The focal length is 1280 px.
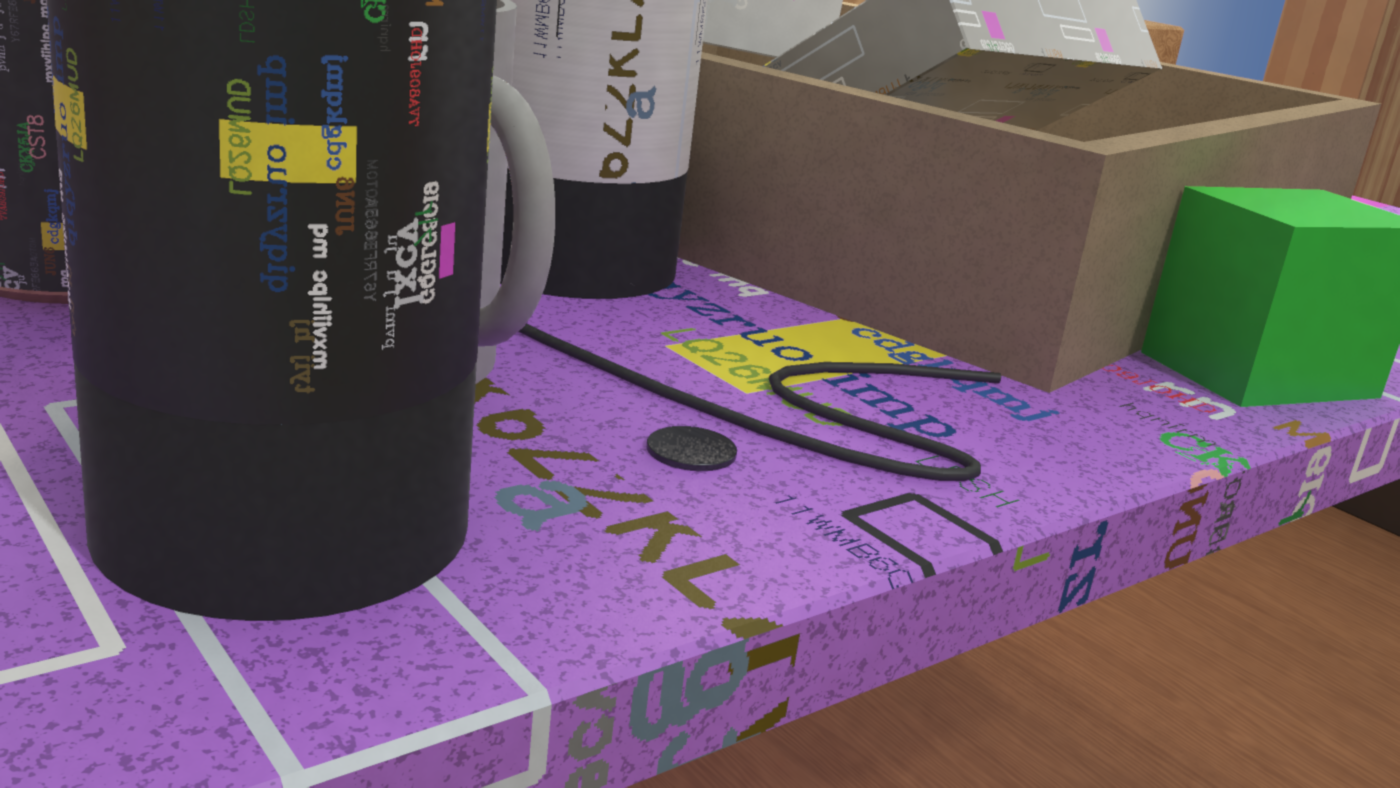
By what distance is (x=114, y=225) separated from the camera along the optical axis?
8.33 inches

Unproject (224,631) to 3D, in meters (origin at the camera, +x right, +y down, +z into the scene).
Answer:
(-0.086, 0.043, 0.232)

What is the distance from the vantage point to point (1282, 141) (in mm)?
493

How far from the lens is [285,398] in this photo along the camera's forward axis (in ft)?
0.72

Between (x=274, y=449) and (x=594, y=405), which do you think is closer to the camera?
(x=274, y=449)

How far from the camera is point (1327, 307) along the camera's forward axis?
404 millimetres

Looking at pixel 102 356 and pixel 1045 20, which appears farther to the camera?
pixel 1045 20

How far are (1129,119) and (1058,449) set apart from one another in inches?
13.96

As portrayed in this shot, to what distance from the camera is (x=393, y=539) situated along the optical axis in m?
0.24

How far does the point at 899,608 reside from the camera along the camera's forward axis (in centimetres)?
28.3

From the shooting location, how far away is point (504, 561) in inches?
10.47

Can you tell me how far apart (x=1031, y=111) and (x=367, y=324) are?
0.42 m

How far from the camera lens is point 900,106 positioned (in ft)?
1.35

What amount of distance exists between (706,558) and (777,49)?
34.9 cm

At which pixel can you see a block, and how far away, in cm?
[1279, 296], 39.4 cm

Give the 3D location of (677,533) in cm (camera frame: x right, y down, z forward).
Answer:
(-0.5, 3.1, 28.6)

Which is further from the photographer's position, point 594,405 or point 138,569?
point 594,405

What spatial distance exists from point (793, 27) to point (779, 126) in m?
0.14

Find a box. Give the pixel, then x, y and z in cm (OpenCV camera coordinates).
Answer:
(983, 54), at (10.2, -12.2, 45.7)
